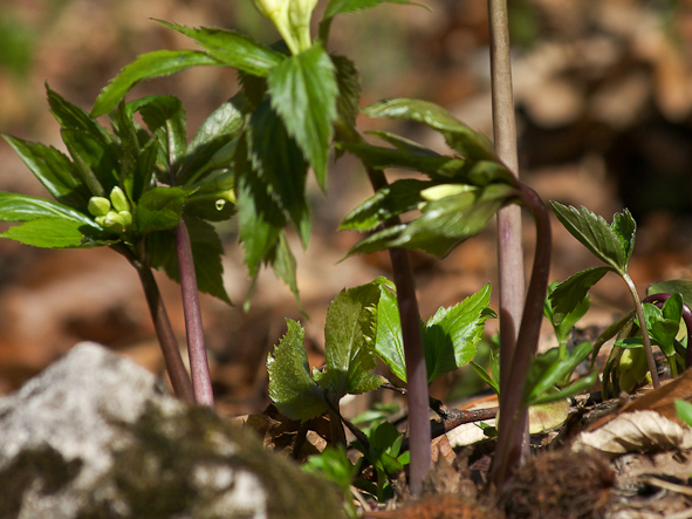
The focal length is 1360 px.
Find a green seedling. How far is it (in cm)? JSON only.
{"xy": [136, 204], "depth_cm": 40.3}
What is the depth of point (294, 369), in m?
0.425
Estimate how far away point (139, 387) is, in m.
0.360
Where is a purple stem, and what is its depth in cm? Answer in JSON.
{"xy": [522, 342], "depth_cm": 37.7}
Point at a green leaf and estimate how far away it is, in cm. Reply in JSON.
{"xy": [443, 222], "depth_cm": 34.8}
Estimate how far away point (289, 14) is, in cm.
36.6
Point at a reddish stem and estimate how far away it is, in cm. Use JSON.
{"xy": [192, 319], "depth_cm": 40.9}
